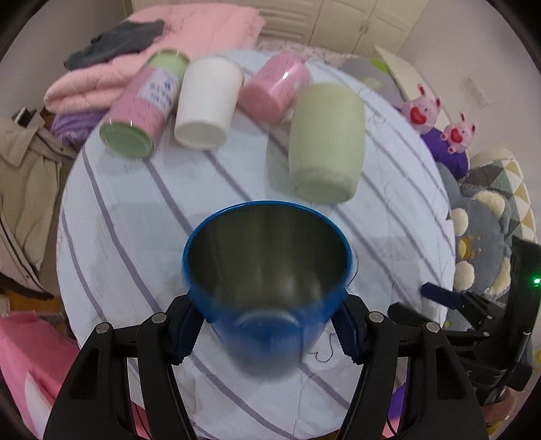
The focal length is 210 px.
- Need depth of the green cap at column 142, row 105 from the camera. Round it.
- 15 centimeters
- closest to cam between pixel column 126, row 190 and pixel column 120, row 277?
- pixel column 120, row 277
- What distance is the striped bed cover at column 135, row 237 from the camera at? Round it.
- 17 centimeters
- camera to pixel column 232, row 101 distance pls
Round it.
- 18 centimeters
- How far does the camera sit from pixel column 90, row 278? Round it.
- 15 centimeters
